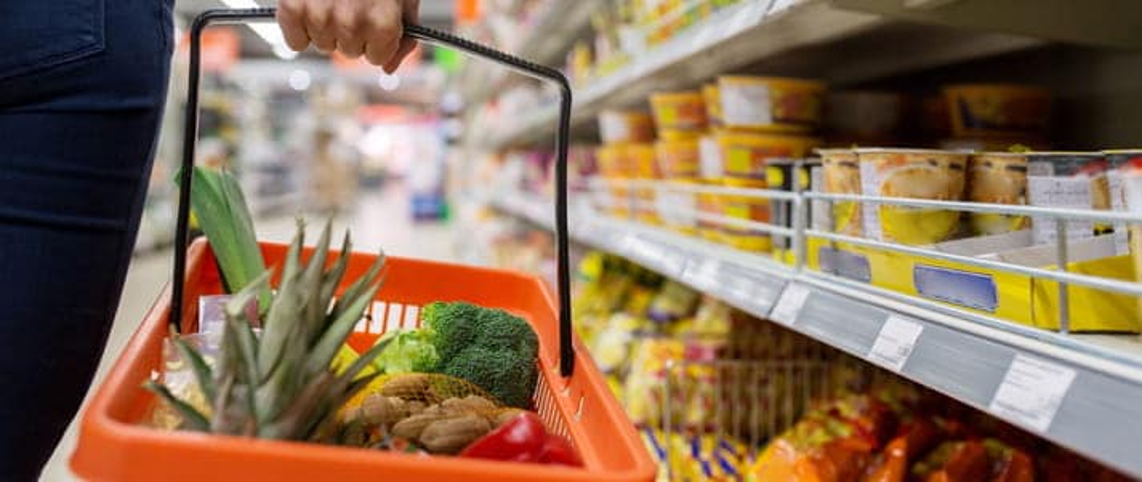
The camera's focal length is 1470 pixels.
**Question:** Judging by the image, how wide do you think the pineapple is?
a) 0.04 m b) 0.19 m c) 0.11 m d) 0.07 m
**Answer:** c

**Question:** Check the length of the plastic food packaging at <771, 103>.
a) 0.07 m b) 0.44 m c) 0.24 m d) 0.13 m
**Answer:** d

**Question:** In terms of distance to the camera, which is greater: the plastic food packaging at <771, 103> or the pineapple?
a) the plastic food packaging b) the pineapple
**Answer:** a

